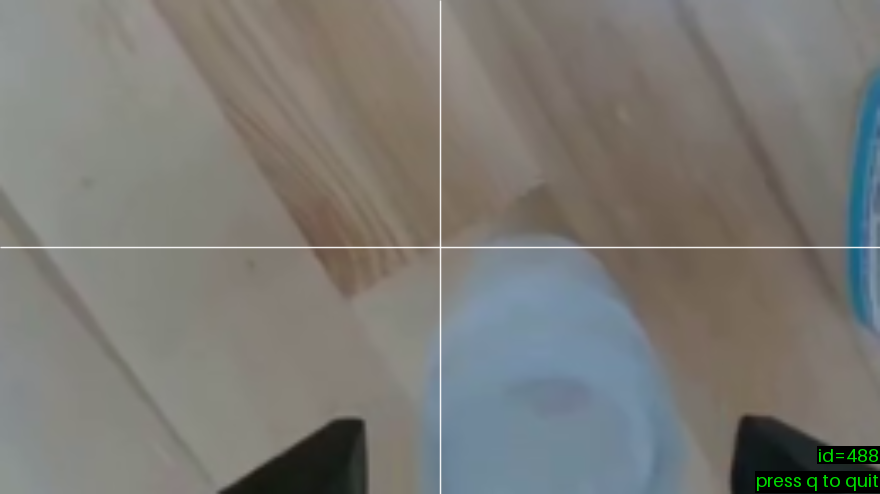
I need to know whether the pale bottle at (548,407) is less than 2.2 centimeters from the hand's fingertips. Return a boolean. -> true
